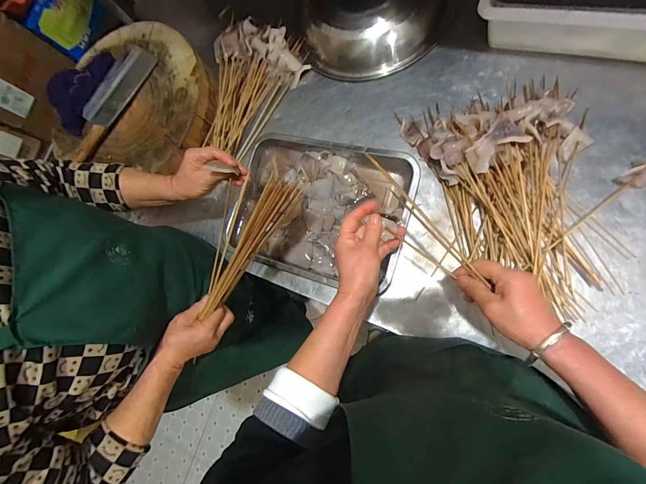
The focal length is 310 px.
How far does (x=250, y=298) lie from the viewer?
0.703 meters

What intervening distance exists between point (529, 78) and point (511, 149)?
0.508ft

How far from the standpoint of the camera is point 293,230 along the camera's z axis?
0.594 m

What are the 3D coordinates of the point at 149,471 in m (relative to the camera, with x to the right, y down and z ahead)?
(-0.791, 1.046, 1.423)

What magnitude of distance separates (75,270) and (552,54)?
820mm

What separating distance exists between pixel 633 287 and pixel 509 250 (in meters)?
0.181

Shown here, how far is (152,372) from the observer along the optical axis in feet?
1.504

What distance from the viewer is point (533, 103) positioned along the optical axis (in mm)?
494

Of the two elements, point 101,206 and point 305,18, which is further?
point 305,18

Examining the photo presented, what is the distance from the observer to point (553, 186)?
48.8 centimetres

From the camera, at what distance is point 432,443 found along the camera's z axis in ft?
0.744

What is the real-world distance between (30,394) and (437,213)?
0.608 m

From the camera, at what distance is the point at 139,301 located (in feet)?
1.411

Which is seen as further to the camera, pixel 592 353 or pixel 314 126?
pixel 314 126

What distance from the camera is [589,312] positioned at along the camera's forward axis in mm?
473

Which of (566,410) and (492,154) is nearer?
(566,410)

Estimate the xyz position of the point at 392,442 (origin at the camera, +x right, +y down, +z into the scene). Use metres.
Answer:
(0.051, 0.147, 0.228)

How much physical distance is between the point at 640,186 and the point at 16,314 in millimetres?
842

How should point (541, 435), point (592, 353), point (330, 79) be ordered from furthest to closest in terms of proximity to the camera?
1. point (330, 79)
2. point (592, 353)
3. point (541, 435)

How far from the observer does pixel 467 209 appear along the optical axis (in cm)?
54.1

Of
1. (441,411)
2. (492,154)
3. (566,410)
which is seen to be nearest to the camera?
(441,411)

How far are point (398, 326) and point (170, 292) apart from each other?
0.384 m

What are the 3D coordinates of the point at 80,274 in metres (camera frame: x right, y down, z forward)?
(-0.306, 0.041, 0.396)
